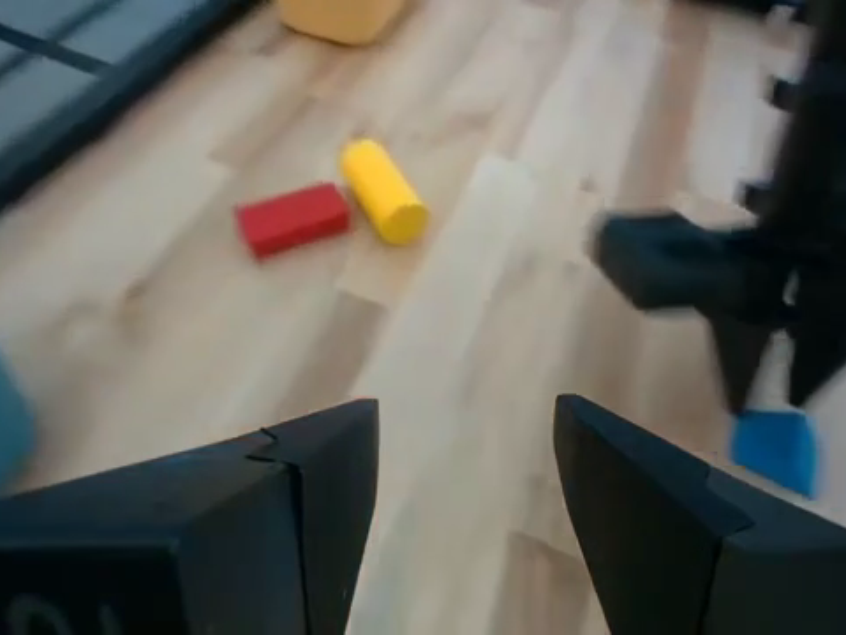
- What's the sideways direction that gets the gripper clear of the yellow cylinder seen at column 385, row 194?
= right
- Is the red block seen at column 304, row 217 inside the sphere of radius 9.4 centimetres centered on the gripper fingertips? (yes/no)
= No
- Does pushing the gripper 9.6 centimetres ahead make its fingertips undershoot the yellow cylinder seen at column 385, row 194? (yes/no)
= Yes
